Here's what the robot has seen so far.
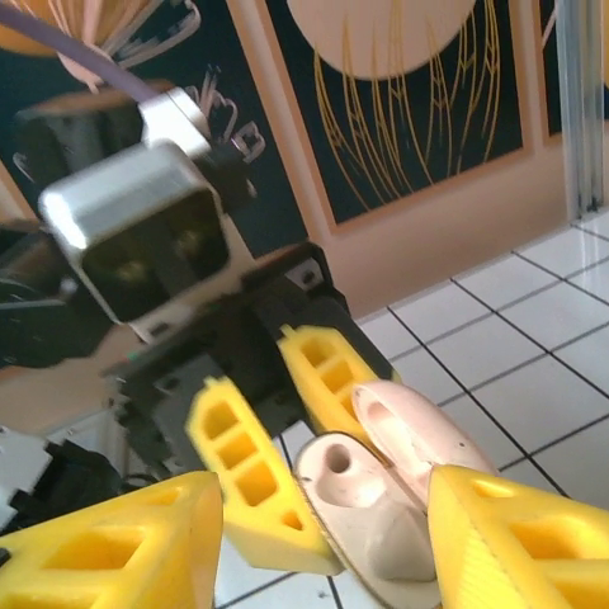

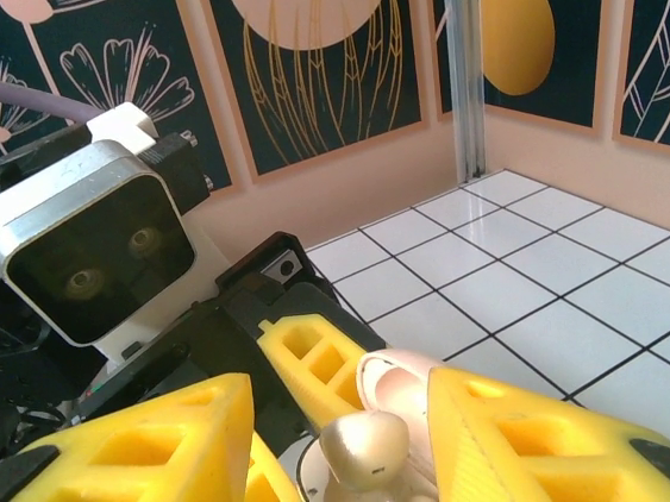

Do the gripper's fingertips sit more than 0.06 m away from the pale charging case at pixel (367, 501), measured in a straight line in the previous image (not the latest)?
no
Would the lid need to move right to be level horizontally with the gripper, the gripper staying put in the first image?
no
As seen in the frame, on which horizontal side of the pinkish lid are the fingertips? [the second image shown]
left
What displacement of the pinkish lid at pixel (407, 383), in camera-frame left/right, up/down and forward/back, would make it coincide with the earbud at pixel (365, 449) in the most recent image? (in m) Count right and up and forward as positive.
-0.010, -0.009, -0.013
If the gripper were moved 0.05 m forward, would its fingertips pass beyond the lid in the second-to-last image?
yes
